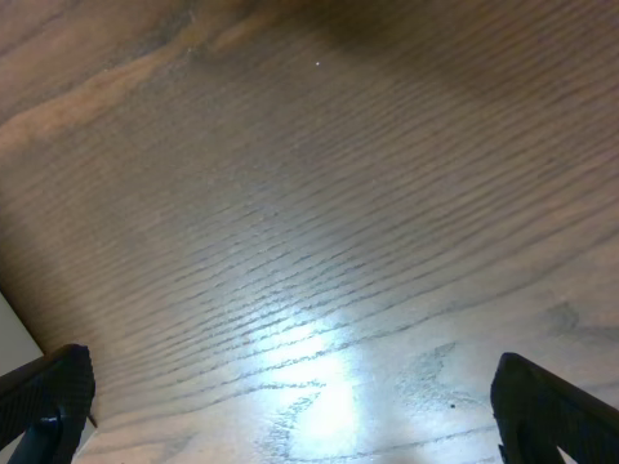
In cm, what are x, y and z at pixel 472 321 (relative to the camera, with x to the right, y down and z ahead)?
(8.2, 4.5, 21.6)

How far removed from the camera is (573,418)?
70 mm

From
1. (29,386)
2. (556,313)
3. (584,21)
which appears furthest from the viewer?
(556,313)

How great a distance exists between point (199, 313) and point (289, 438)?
3.56 inches

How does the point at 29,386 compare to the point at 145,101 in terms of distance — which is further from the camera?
the point at 145,101

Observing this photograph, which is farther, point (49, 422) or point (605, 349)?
point (605, 349)

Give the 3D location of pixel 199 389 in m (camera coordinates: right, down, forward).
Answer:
(-0.064, 0.091, 0.237)

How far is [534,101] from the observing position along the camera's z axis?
0.189m

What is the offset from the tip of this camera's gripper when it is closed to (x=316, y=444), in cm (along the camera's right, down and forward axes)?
(0.9, 8.7, 14.5)

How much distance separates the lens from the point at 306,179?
0.203m

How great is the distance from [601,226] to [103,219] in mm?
244

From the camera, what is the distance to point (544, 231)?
0.203 meters

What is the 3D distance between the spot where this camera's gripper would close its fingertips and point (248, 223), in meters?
0.125

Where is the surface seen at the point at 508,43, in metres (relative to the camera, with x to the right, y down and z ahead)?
(0.086, -0.081, 0.184)

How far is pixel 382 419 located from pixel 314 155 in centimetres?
14.9

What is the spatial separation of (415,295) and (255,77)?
0.433 feet

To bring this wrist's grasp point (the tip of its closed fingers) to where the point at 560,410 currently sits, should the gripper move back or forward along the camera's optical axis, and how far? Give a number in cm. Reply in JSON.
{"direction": "back", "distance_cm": 2.1}

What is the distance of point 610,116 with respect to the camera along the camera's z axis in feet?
0.619

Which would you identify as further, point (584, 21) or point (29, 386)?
point (584, 21)

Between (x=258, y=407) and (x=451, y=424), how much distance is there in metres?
0.107

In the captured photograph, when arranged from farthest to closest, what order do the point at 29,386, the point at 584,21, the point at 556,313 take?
1. the point at 556,313
2. the point at 584,21
3. the point at 29,386

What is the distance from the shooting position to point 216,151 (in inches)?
7.97

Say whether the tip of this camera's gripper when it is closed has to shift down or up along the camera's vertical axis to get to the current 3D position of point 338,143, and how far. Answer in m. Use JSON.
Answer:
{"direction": "up", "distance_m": 0.076}

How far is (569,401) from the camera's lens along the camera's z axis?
2.84 inches

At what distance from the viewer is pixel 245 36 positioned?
0.189 metres

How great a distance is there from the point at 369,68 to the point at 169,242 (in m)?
0.130

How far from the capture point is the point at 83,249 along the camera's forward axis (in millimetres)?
219
